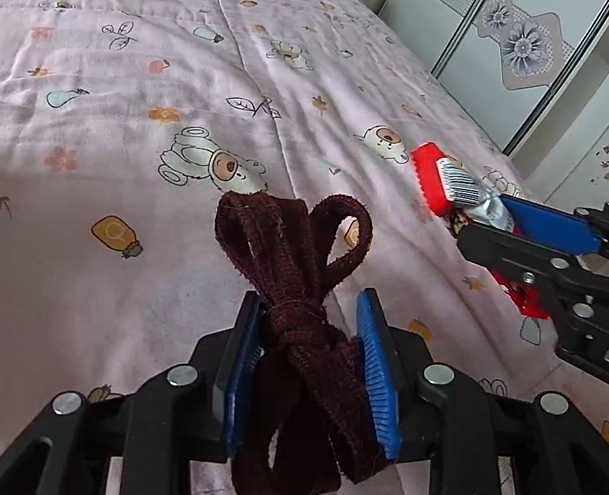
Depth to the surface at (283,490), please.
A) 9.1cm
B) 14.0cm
A) 9.1cm

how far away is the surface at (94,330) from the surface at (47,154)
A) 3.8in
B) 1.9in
A) 3.8in

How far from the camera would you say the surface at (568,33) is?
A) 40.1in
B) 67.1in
A) 40.1in

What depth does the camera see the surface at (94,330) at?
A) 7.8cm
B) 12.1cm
B) 12.1cm

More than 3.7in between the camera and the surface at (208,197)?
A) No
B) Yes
B) Yes

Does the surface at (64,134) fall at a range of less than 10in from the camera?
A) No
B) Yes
B) Yes

